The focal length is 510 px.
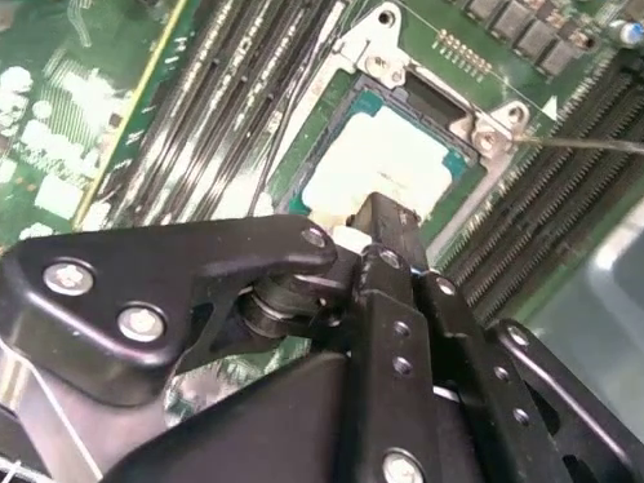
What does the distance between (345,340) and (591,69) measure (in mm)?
143

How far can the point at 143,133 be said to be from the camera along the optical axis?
17.6 cm

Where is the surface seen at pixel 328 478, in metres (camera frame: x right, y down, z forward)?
(0.001, 0.030, 0.063)

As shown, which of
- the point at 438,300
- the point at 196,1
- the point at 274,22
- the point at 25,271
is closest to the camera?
the point at 25,271

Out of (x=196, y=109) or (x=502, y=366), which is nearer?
(x=502, y=366)

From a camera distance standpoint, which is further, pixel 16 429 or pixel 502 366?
pixel 502 366

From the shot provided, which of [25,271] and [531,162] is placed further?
[531,162]

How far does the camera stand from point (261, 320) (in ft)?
0.362

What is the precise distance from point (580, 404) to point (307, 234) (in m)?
0.067

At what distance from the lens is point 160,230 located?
90mm

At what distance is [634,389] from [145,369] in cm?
15.7

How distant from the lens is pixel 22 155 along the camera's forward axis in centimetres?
18.9

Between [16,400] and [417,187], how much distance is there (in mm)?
143

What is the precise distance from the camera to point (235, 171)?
7.44 inches

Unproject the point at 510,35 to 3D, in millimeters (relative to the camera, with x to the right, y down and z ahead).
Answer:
(61, -67, 164)

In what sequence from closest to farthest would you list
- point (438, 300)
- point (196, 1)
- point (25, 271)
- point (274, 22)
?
point (25, 271)
point (438, 300)
point (196, 1)
point (274, 22)

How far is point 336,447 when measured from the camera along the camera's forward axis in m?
0.068

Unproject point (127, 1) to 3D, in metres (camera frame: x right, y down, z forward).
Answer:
(-0.062, -0.077, 0.168)

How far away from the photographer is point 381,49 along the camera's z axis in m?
0.170

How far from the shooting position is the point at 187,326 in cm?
7.4

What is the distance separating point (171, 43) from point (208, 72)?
27mm

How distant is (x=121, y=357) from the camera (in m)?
0.064

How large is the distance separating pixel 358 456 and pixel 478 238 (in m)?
0.153
